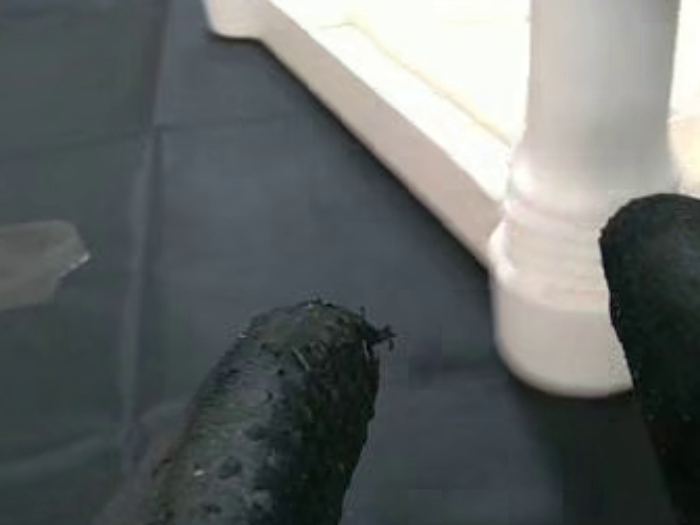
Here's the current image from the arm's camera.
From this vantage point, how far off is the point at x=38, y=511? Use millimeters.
232

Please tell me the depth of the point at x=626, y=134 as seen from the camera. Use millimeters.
186

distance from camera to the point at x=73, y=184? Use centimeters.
37.6

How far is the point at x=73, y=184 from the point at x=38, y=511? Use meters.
0.179

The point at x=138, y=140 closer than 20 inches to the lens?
Yes.

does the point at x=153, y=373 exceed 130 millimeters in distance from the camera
Yes.

